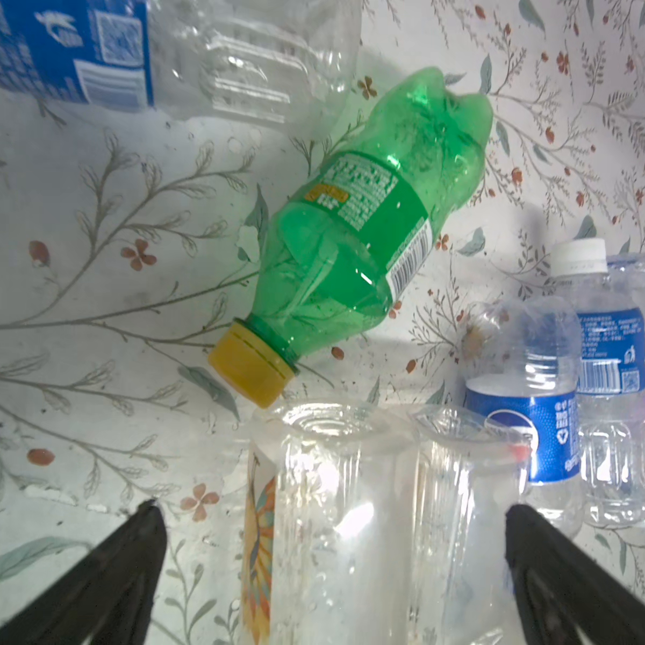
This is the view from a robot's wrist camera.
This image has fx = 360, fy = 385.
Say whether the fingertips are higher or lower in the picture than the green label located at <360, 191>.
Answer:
Lower
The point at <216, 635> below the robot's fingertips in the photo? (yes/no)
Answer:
Yes
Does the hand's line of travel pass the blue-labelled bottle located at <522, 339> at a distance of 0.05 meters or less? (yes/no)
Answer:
No
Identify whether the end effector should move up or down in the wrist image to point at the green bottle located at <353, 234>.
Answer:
Up
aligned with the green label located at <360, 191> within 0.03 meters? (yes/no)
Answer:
No
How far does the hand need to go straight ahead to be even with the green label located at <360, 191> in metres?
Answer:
About 0.07 meters
